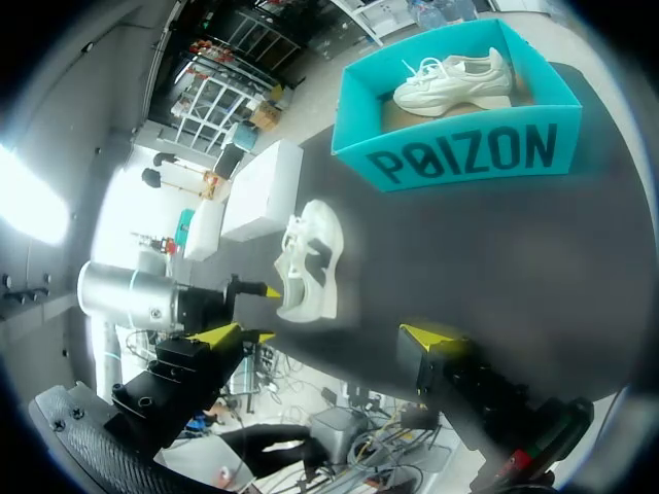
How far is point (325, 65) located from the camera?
2.412 meters

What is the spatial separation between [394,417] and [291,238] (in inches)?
41.34

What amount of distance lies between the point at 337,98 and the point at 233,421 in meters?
4.401

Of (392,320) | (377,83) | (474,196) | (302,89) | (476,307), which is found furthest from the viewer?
(302,89)

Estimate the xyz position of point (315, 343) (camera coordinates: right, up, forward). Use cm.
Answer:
(-1.8, -22.7, 48.5)

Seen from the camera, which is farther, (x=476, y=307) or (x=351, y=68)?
(x=351, y=68)

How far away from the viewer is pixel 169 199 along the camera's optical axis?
11.663ft

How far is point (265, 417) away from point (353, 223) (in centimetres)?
231.1

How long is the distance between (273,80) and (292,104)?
681 millimetres

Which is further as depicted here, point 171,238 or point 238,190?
point 171,238

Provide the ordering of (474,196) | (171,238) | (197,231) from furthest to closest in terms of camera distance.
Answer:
1. (171,238)
2. (197,231)
3. (474,196)

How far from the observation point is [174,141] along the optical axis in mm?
3523

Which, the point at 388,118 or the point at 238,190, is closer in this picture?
the point at 388,118

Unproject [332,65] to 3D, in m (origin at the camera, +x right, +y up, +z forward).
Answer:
(0.130, 2.612, 2.290)

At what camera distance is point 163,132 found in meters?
3.360

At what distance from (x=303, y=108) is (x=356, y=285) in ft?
9.238

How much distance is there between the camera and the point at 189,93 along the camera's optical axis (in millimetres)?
2749

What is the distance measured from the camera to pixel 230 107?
313.5 cm

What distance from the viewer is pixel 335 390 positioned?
4.067 ft

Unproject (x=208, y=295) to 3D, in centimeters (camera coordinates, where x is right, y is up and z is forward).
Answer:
(-19.7, -8.2, 33.2)

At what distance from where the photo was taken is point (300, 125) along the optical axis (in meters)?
2.363

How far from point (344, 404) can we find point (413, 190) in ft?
4.034

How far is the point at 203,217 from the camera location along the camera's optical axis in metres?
1.146
